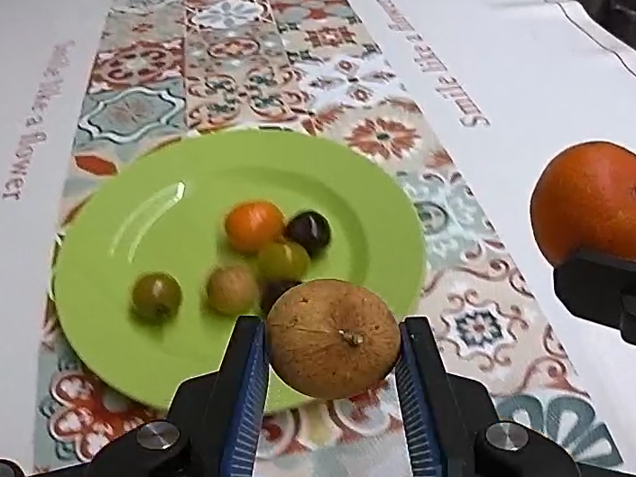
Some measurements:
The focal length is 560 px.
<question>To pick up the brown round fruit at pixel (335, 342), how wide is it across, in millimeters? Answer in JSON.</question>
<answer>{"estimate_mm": 27}</answer>
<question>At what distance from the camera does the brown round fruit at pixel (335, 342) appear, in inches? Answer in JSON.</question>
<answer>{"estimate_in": 4.2}</answer>
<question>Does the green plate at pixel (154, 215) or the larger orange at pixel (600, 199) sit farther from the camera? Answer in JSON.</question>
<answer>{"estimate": "green plate"}</answer>
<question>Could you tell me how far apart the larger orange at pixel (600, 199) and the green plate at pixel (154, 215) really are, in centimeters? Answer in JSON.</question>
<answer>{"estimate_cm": 29.1}</answer>
